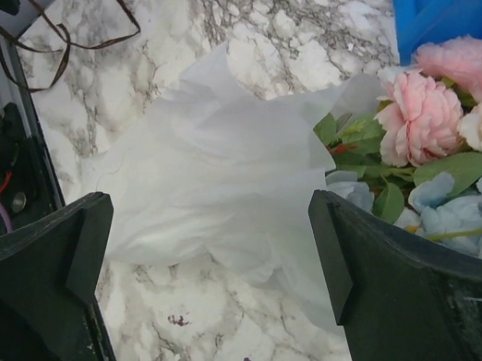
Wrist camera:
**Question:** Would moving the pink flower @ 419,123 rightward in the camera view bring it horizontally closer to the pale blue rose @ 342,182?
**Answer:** no

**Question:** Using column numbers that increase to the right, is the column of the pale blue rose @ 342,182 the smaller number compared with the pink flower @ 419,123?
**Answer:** yes

